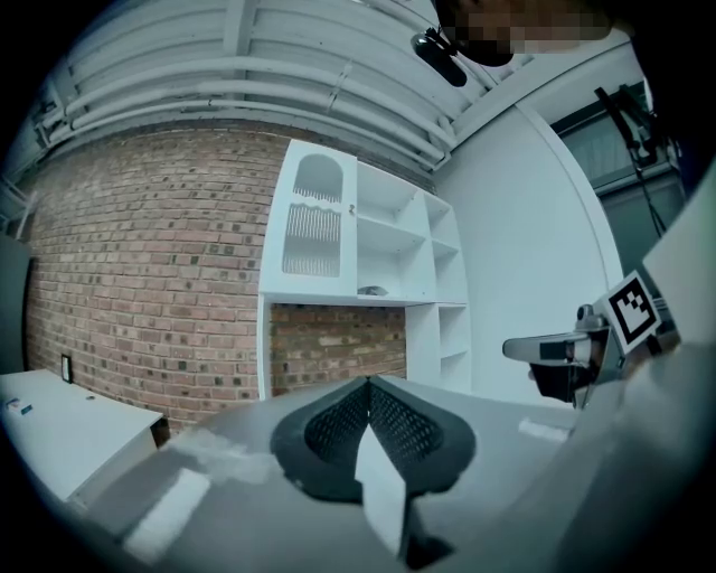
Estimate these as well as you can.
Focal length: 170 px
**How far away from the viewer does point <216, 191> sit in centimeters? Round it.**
Close to 64 centimeters.

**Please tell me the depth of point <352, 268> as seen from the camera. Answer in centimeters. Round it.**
About 56 centimeters.

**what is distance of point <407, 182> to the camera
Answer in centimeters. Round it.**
Roughly 81 centimeters.

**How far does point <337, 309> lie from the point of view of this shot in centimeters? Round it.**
Depth: 84 centimeters.

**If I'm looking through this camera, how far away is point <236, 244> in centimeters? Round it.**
67 centimeters or so.

